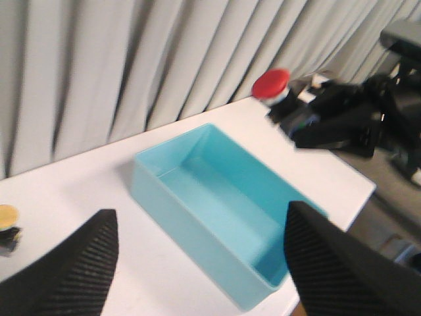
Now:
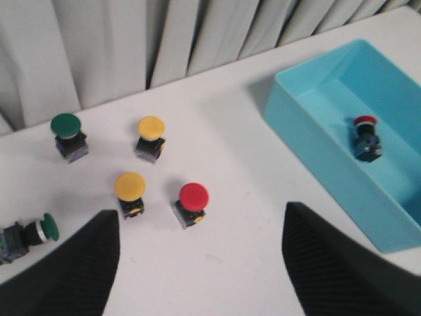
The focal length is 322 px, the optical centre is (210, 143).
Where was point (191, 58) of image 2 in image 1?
[55, 144]
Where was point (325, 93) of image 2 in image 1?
[188, 169]
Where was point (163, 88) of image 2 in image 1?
[24, 176]
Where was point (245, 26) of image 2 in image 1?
[108, 115]
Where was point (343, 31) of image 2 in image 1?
[201, 118]
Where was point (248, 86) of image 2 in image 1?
[117, 168]
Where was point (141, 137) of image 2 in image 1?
out of view
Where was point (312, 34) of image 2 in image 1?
[176, 120]
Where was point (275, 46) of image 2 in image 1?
[144, 130]
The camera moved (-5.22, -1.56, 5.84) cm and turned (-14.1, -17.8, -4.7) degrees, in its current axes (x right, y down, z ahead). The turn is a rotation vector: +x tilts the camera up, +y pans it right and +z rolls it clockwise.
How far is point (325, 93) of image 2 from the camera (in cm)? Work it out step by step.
Same point in image 1: (188, 169)
Lens distortion: small
Corrected for the turn = (188, 169) rotated by (14.1, 17.8, 4.7) degrees = (292, 91)
Shift in x = 292 - 325 = -33 px
Pixels from centre = 292 - 210 = 82 px
Depth = (focal length · move right - pixels from centre · move ahead) / shift = (322 · (-5.22) - 82 · 5.84) / (-33) = (-1680.84 - 478.88) / (-33) = -2159.72 / (-33) = 65.4 cm
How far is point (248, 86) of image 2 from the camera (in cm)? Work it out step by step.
Same point in image 1: (117, 168)
Lens distortion: small
Corrected for the turn = (117, 168) rotated by (14.1, 17.8, 4.7) degrees = (221, 85)
Shift in x = 221 - 248 = -27 px
Pixels from centre = 221 - 210 = 11 px
Depth = (focal length · move right - pixels from centre · move ahead) / shift = (322 · (-5.22) - 11 · 5.84) / (-27) = (-1680.84 - 64.24) / (-27) = -1745.08 / (-27) = 64.6 cm
